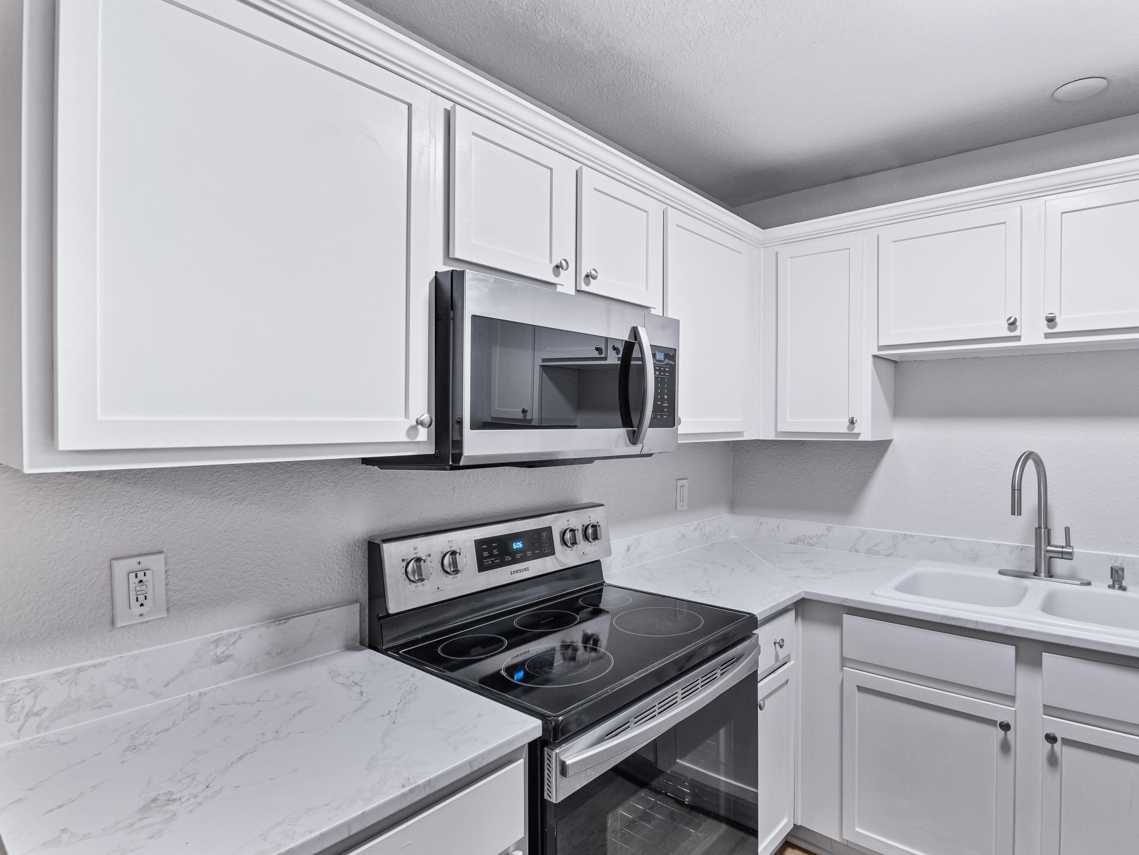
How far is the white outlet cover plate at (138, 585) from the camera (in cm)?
121.2
